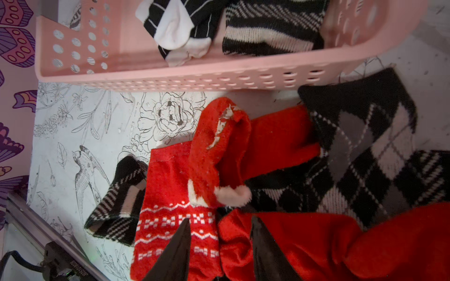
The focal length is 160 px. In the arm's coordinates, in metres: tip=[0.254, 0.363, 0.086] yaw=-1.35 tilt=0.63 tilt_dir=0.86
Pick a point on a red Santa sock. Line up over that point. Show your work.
Red Santa sock: pixel (219, 150)
Going straight down, the gripper lands at: (238, 207)
Gap right in the image: about -0.006 m
Gap up in the image: about 0.043 m
Image right, in the arm's axes = (cos(yaw), sin(yaw)) = (cos(-1.35), sin(-1.35)) = (0.219, -0.976)
Image up, in the arm's axes = (-sin(yaw), cos(yaw)) = (0.976, 0.219)
Move = gap right * image right + gap up * image up = -0.006 * (0.219, -0.976) + 0.043 * (0.976, 0.219) = (0.041, 0.015) m
New position = tip + move = (0.254, 0.363) + (0.041, 0.015) = (0.295, 0.378) m
Distance to move = sqrt(0.041^2 + 0.015^2) = 0.044 m
Lined up before moving (within 0.02 m)? 0.044 >= 0.02, so no
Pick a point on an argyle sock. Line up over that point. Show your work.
Argyle sock: pixel (365, 156)
Going straight down, the gripper lands at: (238, 207)
Gap right in the image: about 0.086 m
Gap up in the image: about 0.040 m
Image right, in the arm's axes = (cos(yaw), sin(yaw)) = (cos(-1.35), sin(-1.35)) = (0.219, -0.976)
Image up, in the arm's axes = (-sin(yaw), cos(yaw)) = (0.976, 0.219)
Move = gap right * image right + gap up * image up = 0.086 * (0.219, -0.976) + 0.040 * (0.976, 0.219) = (0.058, -0.075) m
New position = tip + move = (0.254, 0.363) + (0.058, -0.075) = (0.312, 0.288) m
Distance to move = sqrt(0.058^2 + (-0.075)^2) = 0.095 m
Lined up before moving (within 0.02 m)? 0.095 >= 0.02, so no
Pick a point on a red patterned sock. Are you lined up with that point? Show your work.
Red patterned sock: pixel (167, 219)
Going straight down, the gripper lands at: (238, 207)
Gap right in the image: about -0.072 m
Gap up in the image: about -0.022 m
Image right, in the arm's axes = (cos(yaw), sin(yaw)) = (cos(-1.35), sin(-1.35)) = (0.219, -0.976)
Image up, in the arm's axes = (-sin(yaw), cos(yaw)) = (0.976, 0.219)
Move = gap right * image right + gap up * image up = -0.072 * (0.219, -0.976) + (-0.022) * (0.976, 0.219) = (-0.037, 0.065) m
New position = tip + move = (0.254, 0.363) + (-0.037, 0.065) = (0.217, 0.428) m
Distance to move = sqrt((-0.037)^2 + 0.065^2) = 0.075 m
Lined up (within 0.02 m)? 0.075 >= 0.02, so no
